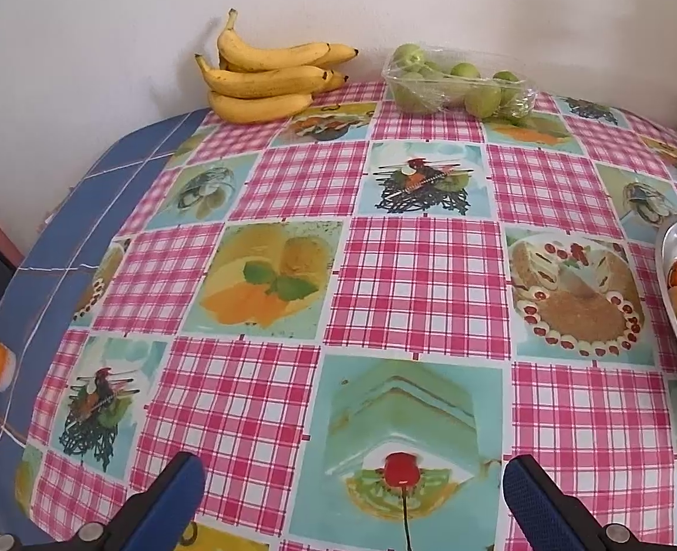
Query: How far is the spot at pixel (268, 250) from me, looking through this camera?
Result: Maybe 30.9 centimetres.
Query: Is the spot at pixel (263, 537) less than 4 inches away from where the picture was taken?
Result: No.
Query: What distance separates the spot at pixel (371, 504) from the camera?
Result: 16.7 centimetres or so.
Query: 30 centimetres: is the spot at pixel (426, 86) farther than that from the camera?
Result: Yes.
